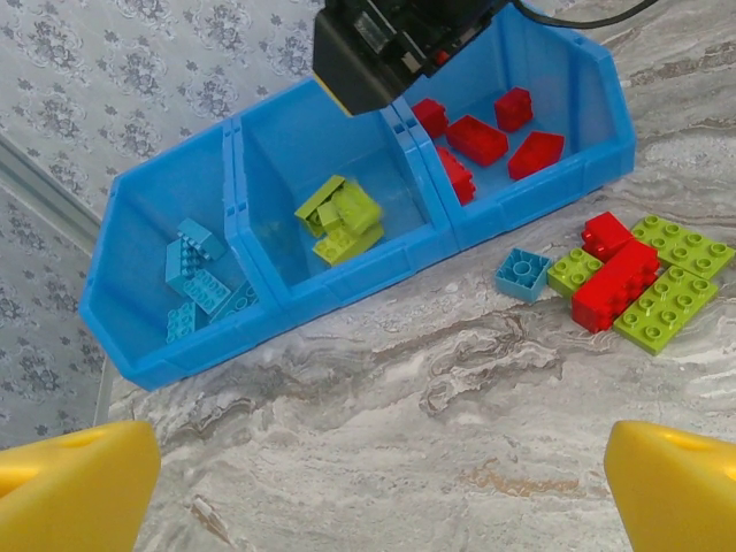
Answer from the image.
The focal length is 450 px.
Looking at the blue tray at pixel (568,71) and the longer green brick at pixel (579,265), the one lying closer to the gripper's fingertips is the longer green brick.
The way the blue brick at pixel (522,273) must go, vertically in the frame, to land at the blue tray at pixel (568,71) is up.
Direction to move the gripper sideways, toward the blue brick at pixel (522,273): right.
